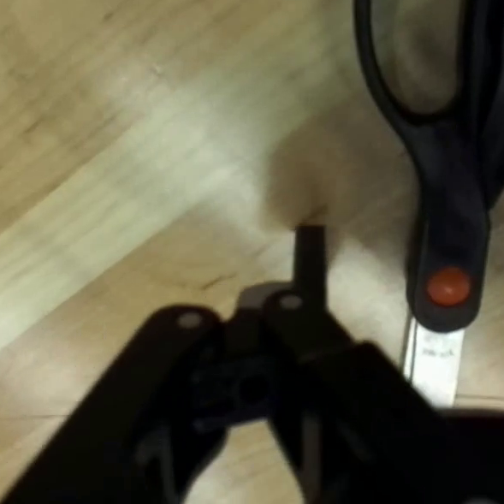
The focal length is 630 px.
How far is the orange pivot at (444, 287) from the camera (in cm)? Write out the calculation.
Actual span ≈ 1.2 cm
Opposite edges: (425, 287), (471, 287)
Span in the image = 471 - 425 = 46 px
Distance = focal length * actual span / span in the image = 630 * 1.2 / 46 = 16.4 cm
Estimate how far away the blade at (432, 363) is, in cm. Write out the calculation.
Actual span ≈ 1.6 cm
Opposite edges: (403, 359), (459, 367)
Span in the image = sqrt((459 - 403)^2 + (367 - 359)^2) = 57 px
Distance = focal length * actual span / span in the image = 630 * 1.6 / 57 = 17.7 cm
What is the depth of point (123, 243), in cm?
18.1
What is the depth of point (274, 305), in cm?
12.1
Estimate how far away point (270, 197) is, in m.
0.17
